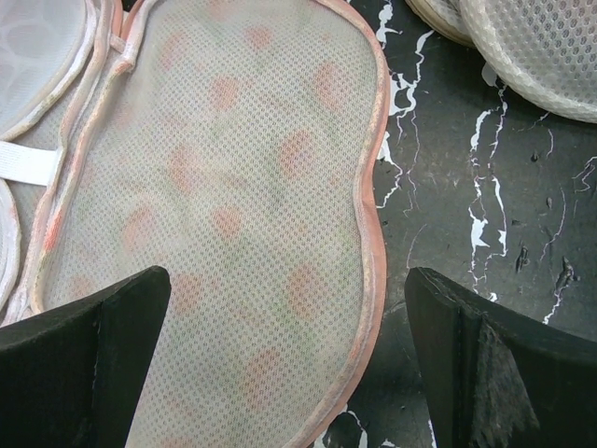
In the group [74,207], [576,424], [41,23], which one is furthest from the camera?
[41,23]

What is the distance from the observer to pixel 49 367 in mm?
78

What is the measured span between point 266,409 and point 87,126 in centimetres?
19.4

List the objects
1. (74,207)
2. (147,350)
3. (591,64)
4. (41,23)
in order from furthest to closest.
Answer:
(41,23)
(74,207)
(591,64)
(147,350)

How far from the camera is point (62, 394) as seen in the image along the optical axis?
0.271ft

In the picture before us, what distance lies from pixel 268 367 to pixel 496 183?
0.154 m

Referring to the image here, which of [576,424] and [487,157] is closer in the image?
[576,424]

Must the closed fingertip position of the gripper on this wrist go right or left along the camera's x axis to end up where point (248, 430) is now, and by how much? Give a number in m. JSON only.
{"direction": "left", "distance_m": 0.019}

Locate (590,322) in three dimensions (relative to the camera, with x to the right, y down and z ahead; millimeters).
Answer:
(140, 47, 188)

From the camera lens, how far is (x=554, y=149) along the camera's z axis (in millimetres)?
214

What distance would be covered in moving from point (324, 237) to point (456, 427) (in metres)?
0.125

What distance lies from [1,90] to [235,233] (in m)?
0.212

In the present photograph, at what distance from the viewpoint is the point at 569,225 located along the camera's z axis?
0.663ft

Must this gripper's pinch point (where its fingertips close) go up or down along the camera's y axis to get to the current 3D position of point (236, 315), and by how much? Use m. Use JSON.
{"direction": "down", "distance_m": 0.028}

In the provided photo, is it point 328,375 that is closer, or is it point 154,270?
point 154,270

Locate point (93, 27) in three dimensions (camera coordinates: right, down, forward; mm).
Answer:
(-133, -127, 264)

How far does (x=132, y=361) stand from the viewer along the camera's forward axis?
117 millimetres

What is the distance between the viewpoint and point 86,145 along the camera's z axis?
0.251 meters

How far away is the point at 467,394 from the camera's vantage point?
9.5 cm

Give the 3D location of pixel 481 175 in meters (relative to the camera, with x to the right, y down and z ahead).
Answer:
(0.100, -0.026, 0.217)

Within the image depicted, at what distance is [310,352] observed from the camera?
0.202 meters

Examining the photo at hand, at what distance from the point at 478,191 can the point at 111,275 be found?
0.697 ft

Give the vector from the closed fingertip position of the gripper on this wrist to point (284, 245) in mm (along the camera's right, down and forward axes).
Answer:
(-3, -8, 67)

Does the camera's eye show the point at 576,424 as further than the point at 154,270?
No

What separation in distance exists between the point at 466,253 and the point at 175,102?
19.1cm

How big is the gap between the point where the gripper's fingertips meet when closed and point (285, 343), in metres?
0.067

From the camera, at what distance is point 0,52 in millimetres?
296
